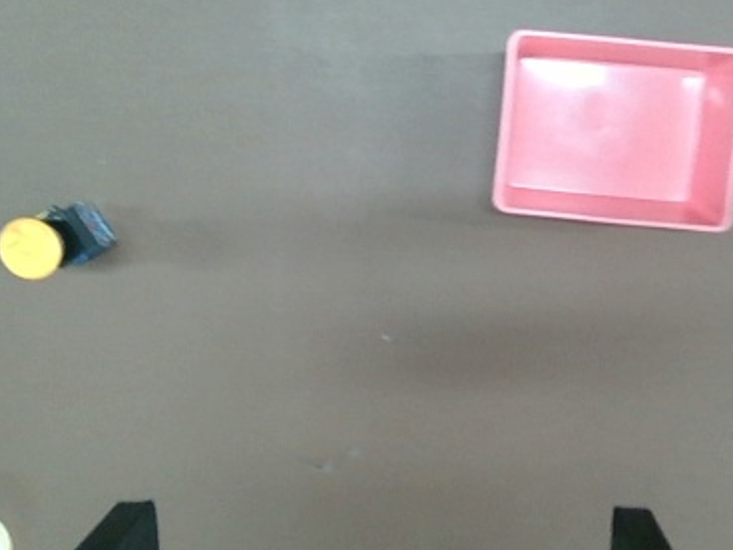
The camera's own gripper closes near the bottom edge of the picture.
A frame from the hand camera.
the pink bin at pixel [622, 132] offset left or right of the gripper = Right 0.137m
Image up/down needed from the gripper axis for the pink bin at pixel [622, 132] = Up
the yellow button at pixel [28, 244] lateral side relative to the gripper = Left
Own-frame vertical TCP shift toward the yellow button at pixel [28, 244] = Up
